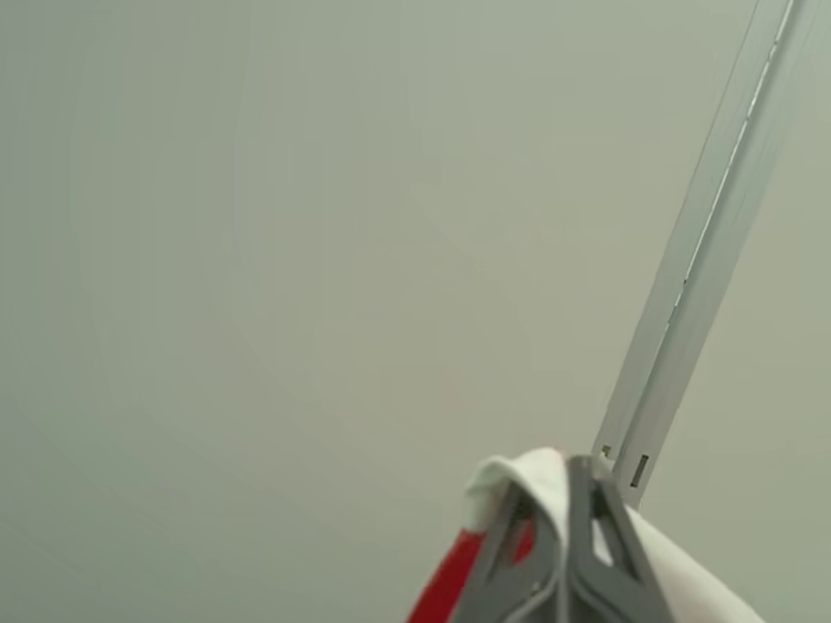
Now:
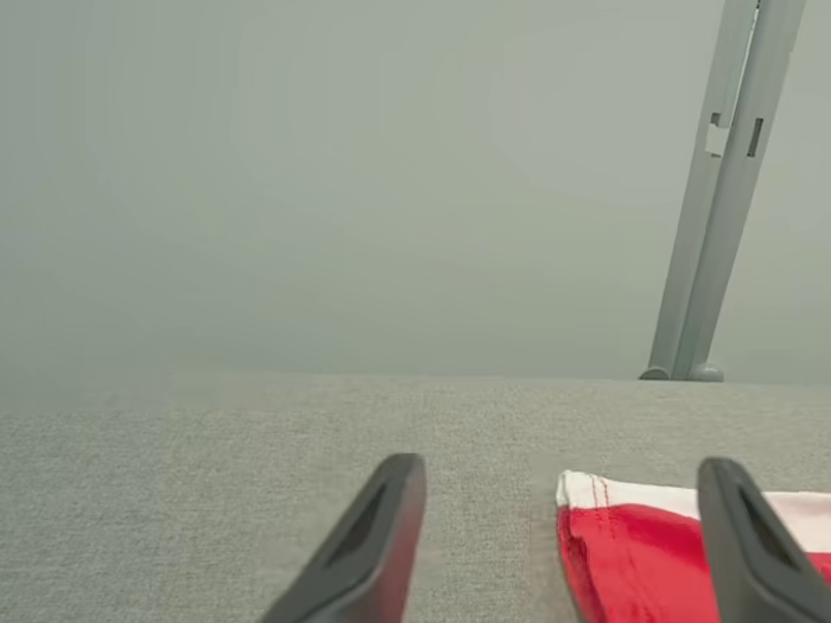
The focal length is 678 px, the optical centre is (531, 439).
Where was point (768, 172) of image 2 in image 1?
[648, 501]
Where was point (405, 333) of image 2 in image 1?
[249, 608]
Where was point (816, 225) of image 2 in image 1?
[686, 554]
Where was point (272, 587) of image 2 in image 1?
out of view
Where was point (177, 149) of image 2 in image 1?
[36, 381]
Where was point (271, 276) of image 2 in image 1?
[107, 527]
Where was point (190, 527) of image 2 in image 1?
out of view
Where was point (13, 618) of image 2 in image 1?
out of view
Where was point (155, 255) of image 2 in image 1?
out of view
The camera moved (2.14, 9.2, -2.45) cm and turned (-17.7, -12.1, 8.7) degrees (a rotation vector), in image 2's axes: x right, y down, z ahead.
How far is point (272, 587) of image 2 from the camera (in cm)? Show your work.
Same point in image 1: out of view, so can't triangulate
Depth: about 24.6 cm
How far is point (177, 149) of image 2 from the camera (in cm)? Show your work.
Same point in image 1: (36, 381)
Lens distortion: too large to triangulate
Depth: about 58.8 cm
